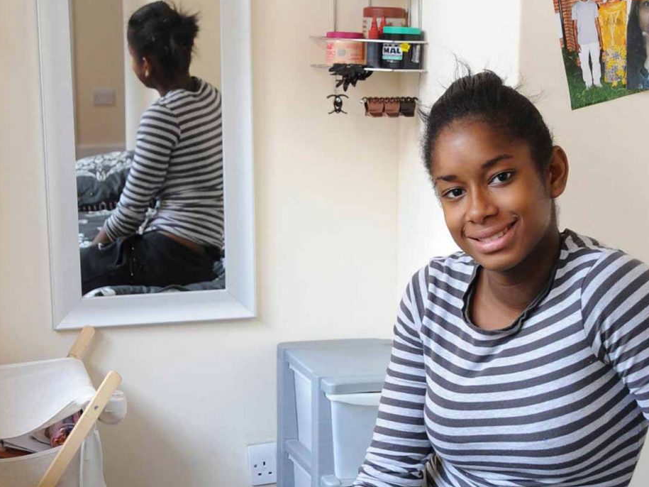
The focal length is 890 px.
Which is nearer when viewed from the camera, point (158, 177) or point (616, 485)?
point (616, 485)

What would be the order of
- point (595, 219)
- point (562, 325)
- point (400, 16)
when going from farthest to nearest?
point (400, 16)
point (595, 219)
point (562, 325)

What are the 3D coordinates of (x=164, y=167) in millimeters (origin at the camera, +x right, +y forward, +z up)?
(-366, 2050, 173)

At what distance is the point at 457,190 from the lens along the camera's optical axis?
3.54 feet

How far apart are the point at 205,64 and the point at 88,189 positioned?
0.39 m

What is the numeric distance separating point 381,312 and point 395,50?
2.20 ft

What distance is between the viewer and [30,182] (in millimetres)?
1968

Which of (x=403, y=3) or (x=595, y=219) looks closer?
(x=595, y=219)

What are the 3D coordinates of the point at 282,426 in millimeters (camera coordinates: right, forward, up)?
(-99, 2107, -433)

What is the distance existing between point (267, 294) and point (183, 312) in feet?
0.67

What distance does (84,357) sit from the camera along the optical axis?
6.77ft

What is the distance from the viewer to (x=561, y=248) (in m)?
1.08

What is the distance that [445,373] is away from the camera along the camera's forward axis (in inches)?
44.1

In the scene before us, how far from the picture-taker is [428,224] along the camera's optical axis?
201cm

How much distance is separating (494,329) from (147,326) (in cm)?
118

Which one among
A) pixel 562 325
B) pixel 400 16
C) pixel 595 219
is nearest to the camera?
pixel 562 325

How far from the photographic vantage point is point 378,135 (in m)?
2.18

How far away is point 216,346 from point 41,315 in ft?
1.33

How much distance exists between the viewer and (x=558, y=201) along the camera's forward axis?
5.37ft

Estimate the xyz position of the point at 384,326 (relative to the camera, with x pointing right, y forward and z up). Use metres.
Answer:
(0.15, 2.26, -0.21)

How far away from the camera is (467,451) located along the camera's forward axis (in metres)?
1.09

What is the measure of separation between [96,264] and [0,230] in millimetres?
217
